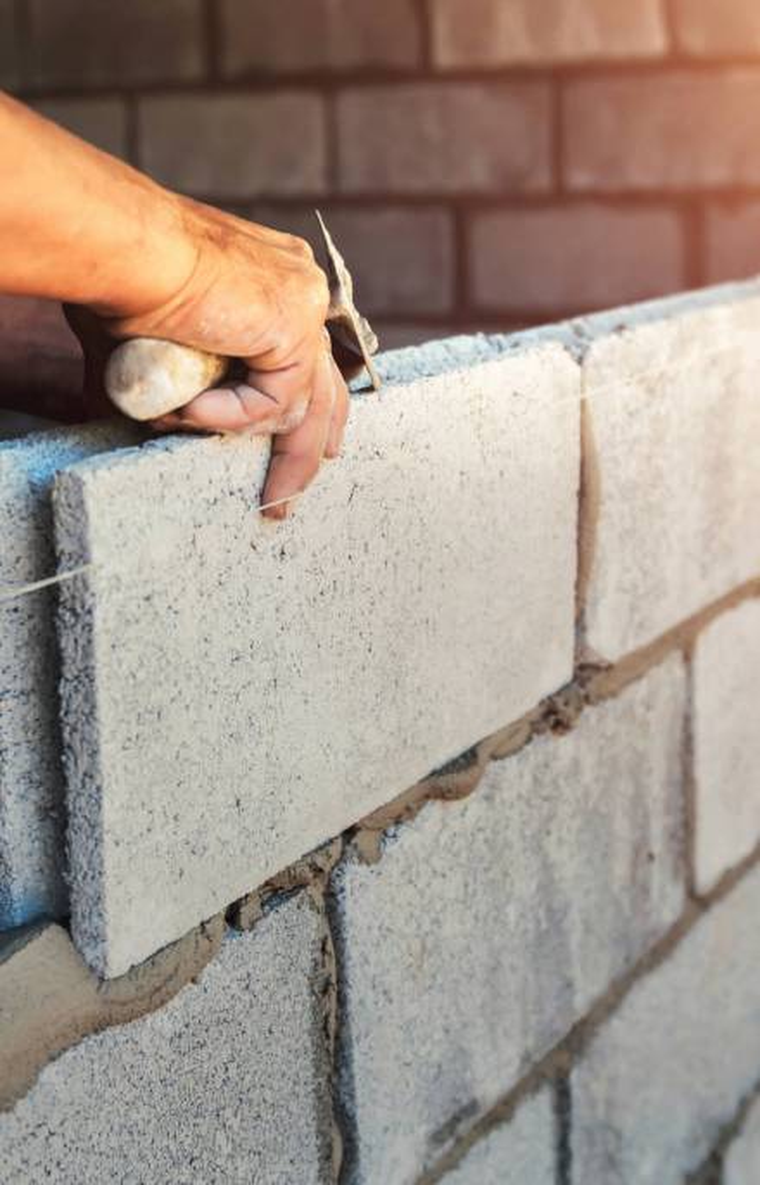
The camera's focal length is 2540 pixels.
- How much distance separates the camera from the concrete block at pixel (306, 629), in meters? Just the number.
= 1.38
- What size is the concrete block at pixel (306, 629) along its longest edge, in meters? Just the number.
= 0.38
